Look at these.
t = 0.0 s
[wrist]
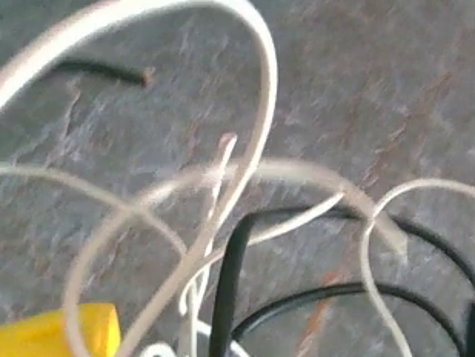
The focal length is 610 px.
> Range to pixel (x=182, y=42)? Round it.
20 cm from the camera.
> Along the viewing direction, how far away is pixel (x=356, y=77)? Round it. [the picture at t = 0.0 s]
About 22 cm from the camera.
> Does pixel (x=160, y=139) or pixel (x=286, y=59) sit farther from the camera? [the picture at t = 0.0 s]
The more distant is pixel (x=286, y=59).
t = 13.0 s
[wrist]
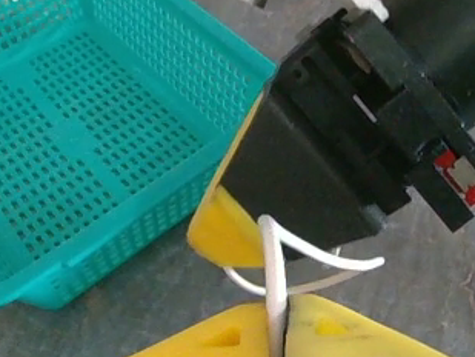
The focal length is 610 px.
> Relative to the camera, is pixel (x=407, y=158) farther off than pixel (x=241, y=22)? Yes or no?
No.
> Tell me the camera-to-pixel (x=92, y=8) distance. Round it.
Around 64 cm.
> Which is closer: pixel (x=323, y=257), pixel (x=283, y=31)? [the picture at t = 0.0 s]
Pixel (x=323, y=257) is nearer the lens.
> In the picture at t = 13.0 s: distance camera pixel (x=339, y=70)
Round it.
18 cm, roughly.
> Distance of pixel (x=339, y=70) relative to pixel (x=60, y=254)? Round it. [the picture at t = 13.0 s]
Roughly 25 cm in a straight line.
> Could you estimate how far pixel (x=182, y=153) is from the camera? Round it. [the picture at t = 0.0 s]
Roughly 18 cm from the viewpoint.
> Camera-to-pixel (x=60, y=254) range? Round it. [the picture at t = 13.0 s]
About 38 cm.
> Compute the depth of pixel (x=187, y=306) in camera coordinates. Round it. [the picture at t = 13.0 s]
Maybe 46 cm.
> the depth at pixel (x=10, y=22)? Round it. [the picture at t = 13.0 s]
The depth is 62 cm.
